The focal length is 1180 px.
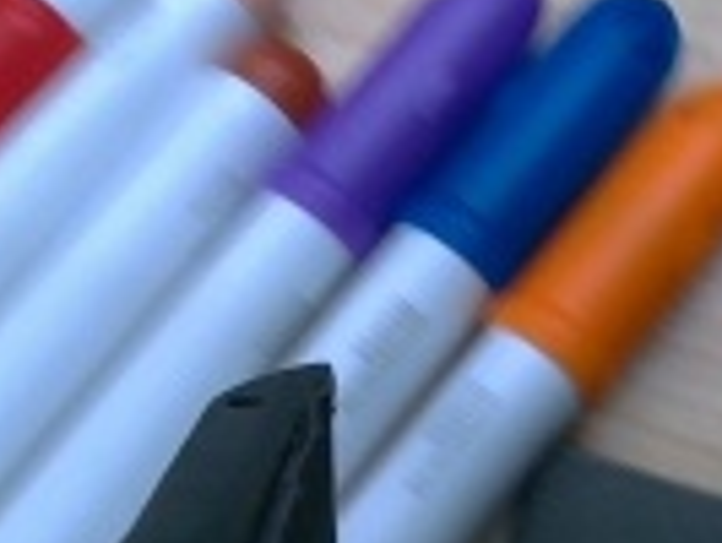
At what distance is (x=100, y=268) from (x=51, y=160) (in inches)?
0.64

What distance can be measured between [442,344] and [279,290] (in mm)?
21

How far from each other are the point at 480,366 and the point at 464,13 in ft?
0.16

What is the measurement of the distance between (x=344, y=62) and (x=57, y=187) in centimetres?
4.5

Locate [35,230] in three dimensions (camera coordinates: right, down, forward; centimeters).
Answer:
(-4.0, -0.5, 15.5)

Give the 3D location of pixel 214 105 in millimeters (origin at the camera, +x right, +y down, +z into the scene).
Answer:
(-18, -21, 158)

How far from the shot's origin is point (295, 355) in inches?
5.76

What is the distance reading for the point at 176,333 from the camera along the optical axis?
0.15 metres

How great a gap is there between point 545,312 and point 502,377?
1.0cm

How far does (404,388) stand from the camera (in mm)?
142

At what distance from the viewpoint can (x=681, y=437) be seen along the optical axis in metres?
0.15

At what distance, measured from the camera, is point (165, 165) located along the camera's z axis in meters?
0.16

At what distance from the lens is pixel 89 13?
0.552 ft

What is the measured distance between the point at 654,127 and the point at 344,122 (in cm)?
4.1

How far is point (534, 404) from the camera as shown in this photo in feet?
0.46

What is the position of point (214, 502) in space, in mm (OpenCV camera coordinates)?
(-9, 15, 78)

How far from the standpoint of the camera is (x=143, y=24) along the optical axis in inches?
6.43

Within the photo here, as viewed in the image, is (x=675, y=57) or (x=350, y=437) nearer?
(x=350, y=437)

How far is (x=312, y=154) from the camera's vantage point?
15.2 centimetres
